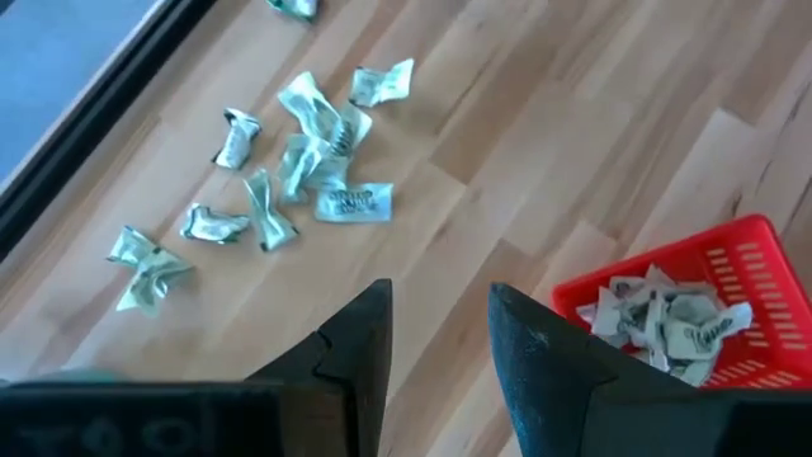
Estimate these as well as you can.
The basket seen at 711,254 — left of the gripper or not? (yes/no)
No.

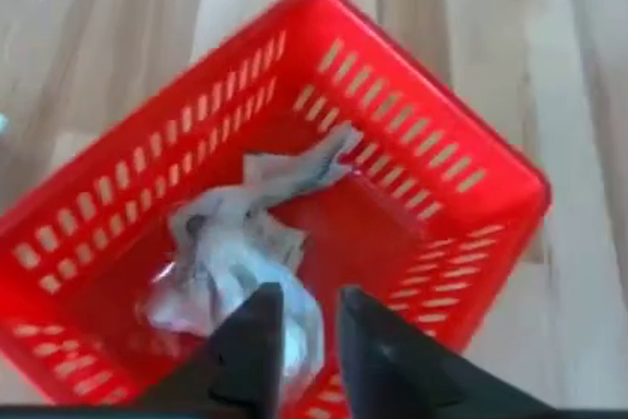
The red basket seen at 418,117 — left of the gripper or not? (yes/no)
No.

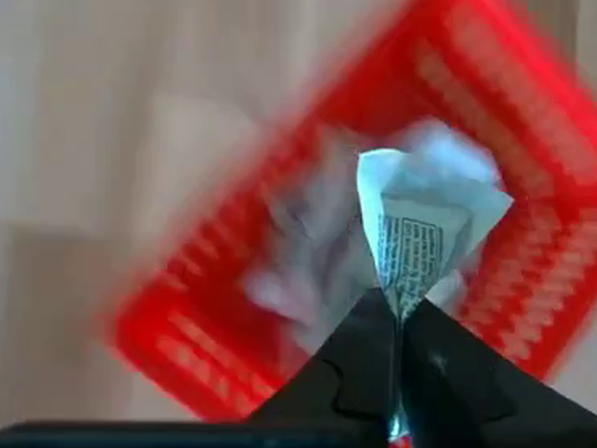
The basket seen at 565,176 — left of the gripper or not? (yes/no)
No.

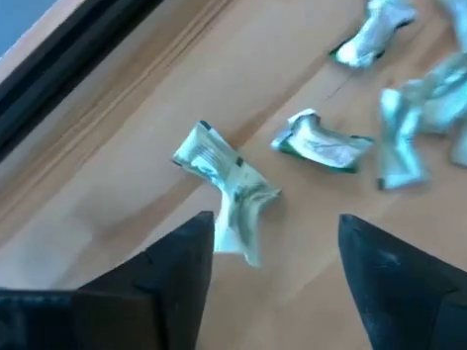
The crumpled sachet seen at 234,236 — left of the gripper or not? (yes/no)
Yes.

